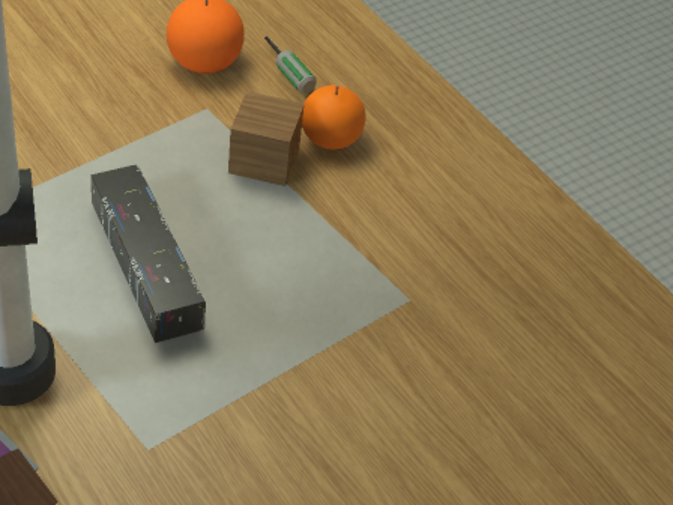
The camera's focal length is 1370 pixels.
Tell me the distance from the viewpoint to the box located at (147,253).
Approximately 1.17 meters.
how far between the box located at (147,253) and the surface at (523,21)
Approximately 1.54 meters.
Checking: how far is the screwdriver located at (293,69) from my camera right now?
Approximately 1.39 meters.
What's the length of the vector from the block located at (265,139) to the screwdriver located at (293,69)?
Approximately 0.15 meters.
